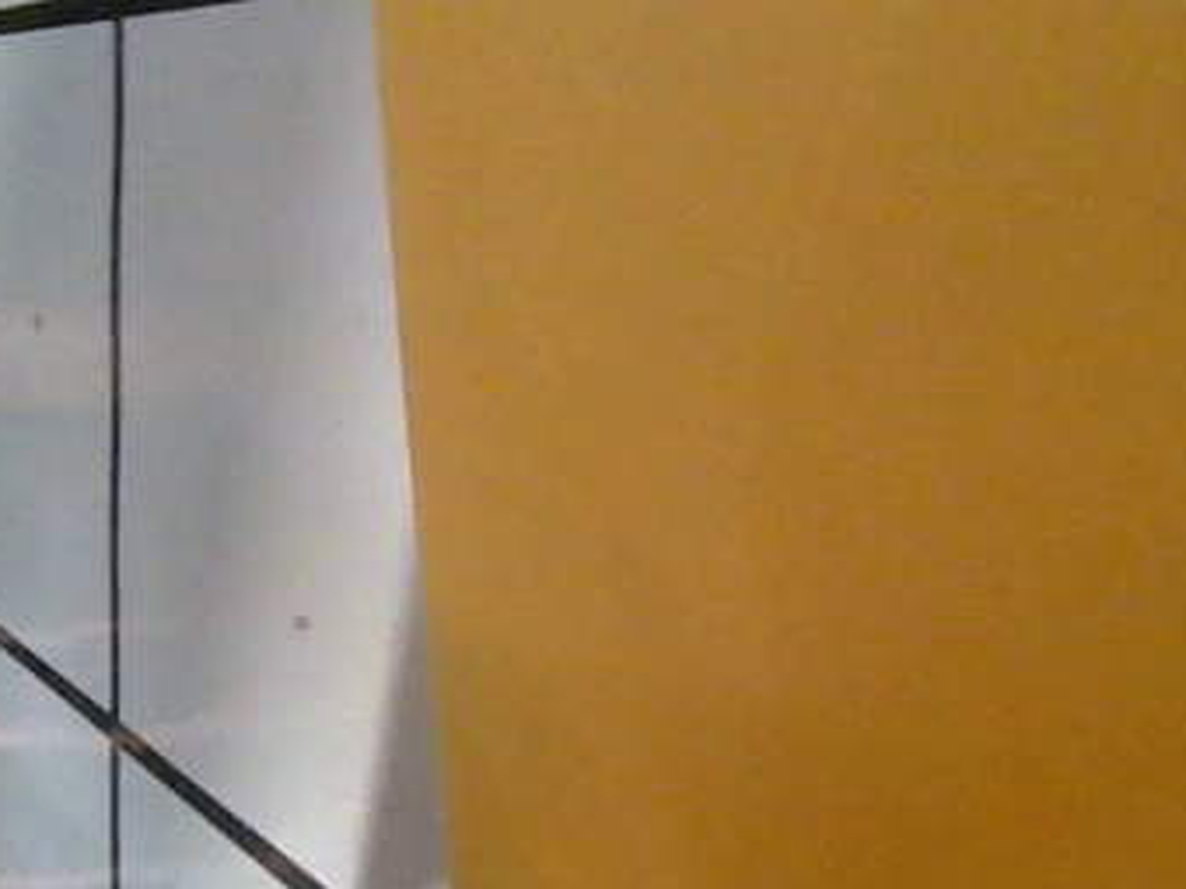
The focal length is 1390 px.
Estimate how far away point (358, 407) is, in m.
0.142
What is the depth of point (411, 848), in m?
0.142
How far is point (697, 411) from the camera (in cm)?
8.9
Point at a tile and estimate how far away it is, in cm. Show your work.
Location: (12, 106)
Edge pixels: (17, 40), (17, 631)
Apparent size = 631 - 40 = 591 px
Physical size: about 9.4 cm
Depth = focal length * physical size / apparent size = 1390 * 9.4 / 591 = 22.1 cm
